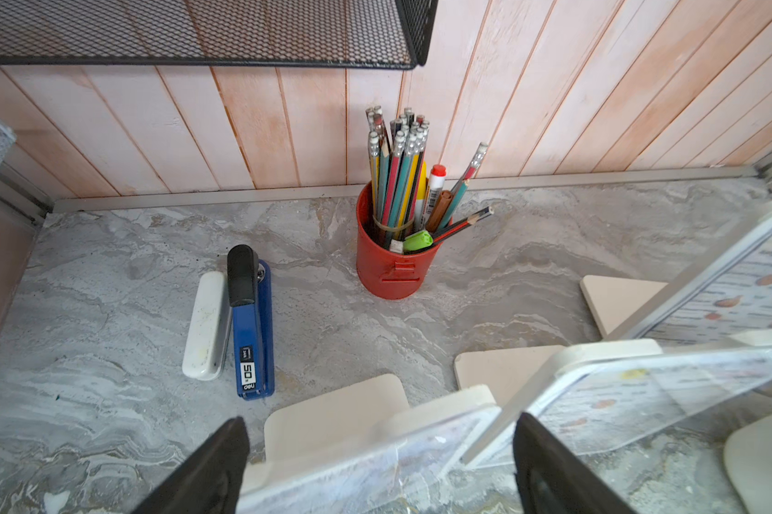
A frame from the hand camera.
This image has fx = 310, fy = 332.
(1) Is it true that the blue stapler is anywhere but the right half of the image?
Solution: yes
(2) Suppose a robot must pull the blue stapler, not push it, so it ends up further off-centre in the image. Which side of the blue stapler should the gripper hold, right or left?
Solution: left
